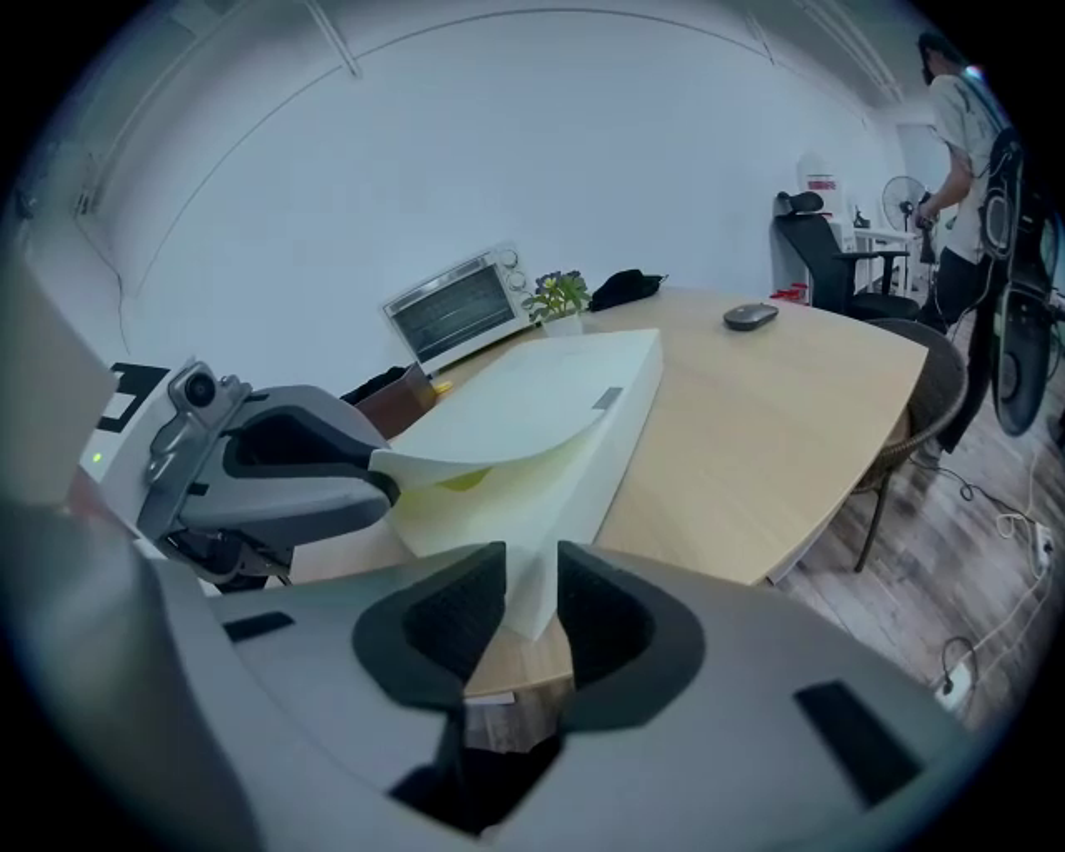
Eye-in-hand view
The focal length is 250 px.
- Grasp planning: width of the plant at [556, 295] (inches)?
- 3.2 inches or so.
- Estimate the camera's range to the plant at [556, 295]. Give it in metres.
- Approximately 0.415 metres.
